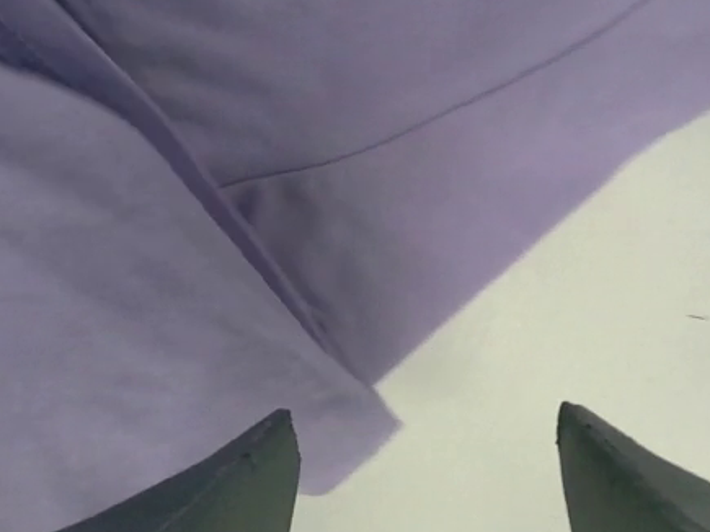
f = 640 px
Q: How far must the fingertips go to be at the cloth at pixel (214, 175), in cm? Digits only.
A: 10.9
